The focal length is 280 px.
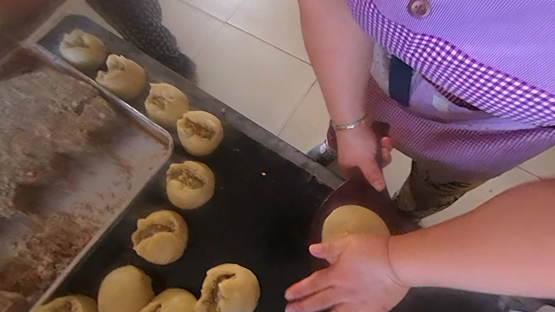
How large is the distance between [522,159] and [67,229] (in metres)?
0.810

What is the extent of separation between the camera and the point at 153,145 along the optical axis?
0.522 m

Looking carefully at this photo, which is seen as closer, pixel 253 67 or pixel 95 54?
pixel 95 54

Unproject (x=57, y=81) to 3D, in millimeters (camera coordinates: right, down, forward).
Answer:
(-398, -134, 512)

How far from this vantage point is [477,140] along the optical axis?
19.89 inches

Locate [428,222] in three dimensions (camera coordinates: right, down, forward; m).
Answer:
(0.536, 0.236, 1.008)

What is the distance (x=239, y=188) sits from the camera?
488mm

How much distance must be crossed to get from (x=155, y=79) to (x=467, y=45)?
0.539 metres

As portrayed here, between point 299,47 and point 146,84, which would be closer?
point 146,84

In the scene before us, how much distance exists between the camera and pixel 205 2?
1.441 metres

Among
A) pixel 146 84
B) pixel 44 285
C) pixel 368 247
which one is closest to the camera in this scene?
pixel 368 247

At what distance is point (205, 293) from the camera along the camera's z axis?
1.311ft

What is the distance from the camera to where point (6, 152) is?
46.1 centimetres

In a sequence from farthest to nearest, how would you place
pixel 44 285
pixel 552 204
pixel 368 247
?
pixel 44 285
pixel 368 247
pixel 552 204

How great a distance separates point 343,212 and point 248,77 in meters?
1.439

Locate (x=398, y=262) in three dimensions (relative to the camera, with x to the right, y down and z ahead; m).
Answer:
(0.149, 0.131, 0.349)

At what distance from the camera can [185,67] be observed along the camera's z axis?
1.378 meters

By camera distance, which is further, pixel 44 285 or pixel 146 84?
pixel 146 84

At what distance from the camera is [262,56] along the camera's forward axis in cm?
177.7

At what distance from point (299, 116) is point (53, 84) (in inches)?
36.81

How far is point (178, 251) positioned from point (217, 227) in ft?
0.235

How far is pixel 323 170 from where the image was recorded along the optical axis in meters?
0.502

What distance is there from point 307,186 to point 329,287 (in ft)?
0.536
